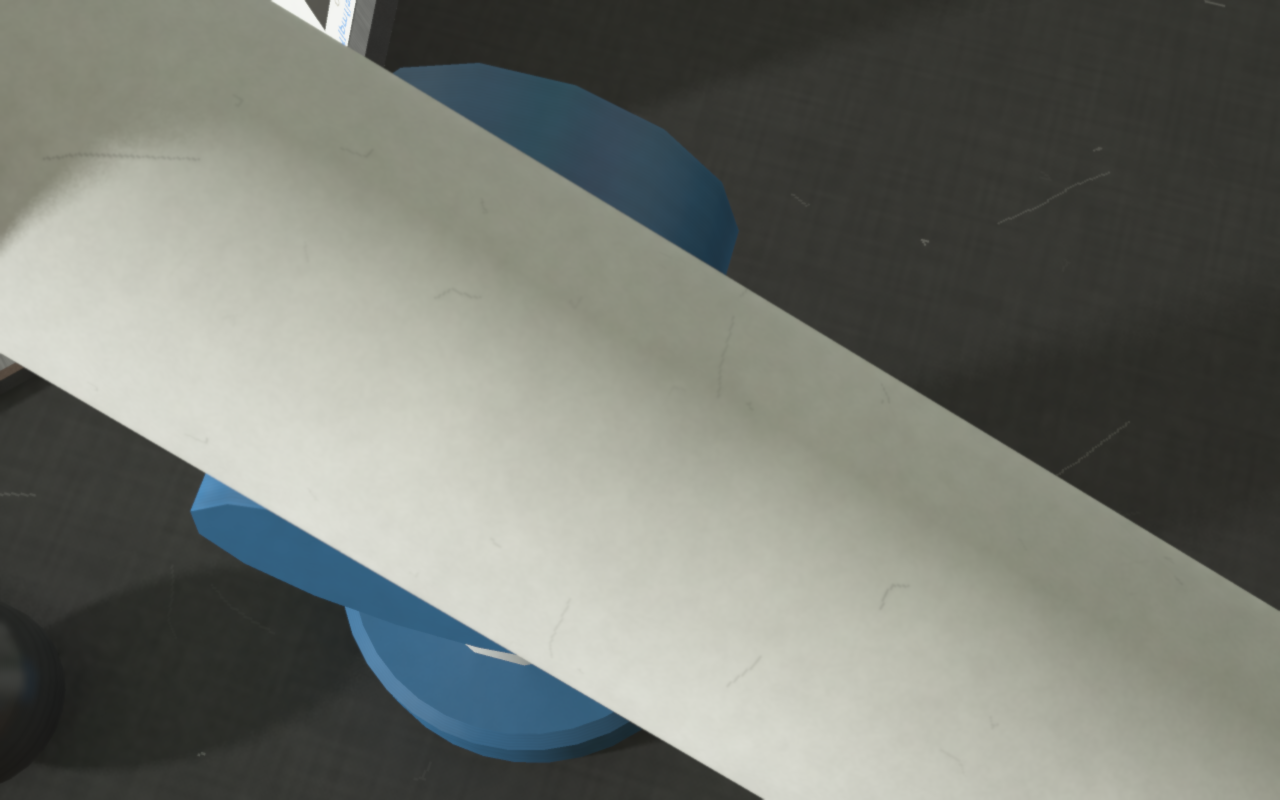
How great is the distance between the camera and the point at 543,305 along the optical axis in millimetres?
201

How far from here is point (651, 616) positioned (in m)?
0.203

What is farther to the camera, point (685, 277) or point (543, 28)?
point (543, 28)

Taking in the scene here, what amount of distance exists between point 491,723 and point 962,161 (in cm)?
25.6

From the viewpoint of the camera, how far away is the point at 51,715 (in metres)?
0.428

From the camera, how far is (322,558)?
28.5cm

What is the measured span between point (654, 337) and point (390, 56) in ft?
1.208

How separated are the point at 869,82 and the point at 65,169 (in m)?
0.384

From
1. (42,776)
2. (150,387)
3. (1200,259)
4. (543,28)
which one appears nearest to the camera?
(150,387)

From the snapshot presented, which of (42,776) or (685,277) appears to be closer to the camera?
(685,277)

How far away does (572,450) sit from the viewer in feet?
0.650

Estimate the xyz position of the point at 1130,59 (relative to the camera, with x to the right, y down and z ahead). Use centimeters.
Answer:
(17.7, -12.3, 53.6)

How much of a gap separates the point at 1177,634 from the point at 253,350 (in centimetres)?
13.4

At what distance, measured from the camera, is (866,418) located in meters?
0.211

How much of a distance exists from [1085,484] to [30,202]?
366mm

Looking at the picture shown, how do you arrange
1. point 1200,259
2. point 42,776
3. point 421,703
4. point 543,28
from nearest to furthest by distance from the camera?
point 421,703
point 42,776
point 1200,259
point 543,28

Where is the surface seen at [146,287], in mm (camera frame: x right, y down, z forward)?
(-65, -15, 196)

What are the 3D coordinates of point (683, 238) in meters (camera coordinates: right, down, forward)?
(0.009, -0.032, 0.292)

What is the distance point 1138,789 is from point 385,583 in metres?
0.148

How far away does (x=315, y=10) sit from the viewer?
469mm

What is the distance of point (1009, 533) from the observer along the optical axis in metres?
0.209

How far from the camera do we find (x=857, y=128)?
1.730ft
